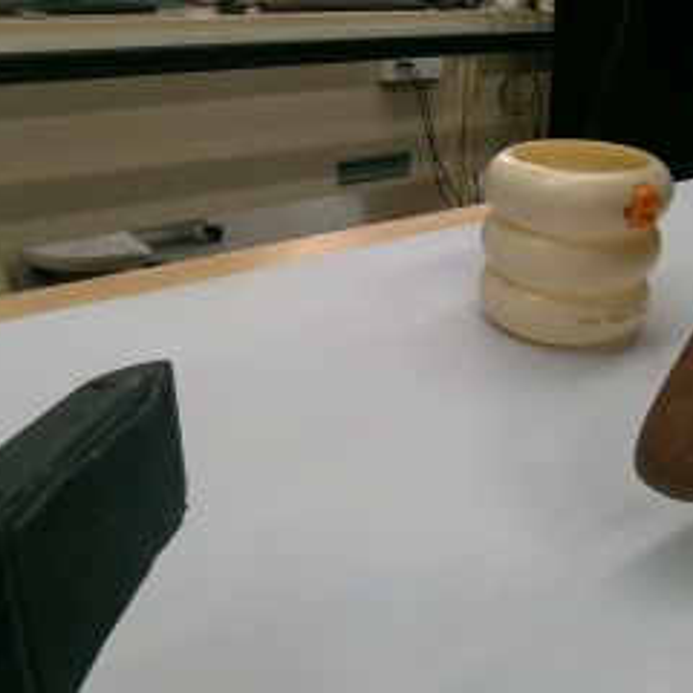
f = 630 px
Q1. Set the gripper width for the cup at column 576, row 192: how wide is it?
A) 38.3 centimeters
B) 4.6 centimeters
C) 19.0 centimeters
D) 9.4 centimeters
A1. D) 9.4 centimeters

Q2. Tell me the distance from the camera to the cup at column 576, row 192.
A) 16.4 centimeters
B) 58.1 centimeters
C) 30.8 centimeters
D) 8.7 centimeters
A2. C) 30.8 centimeters

Q3. Find the depth of the brush handle at column 691, row 437.
A) 10.0 centimeters
B) 14.1 centimeters
C) 7.1 centimeters
D) 19.9 centimeters
A3. D) 19.9 centimeters

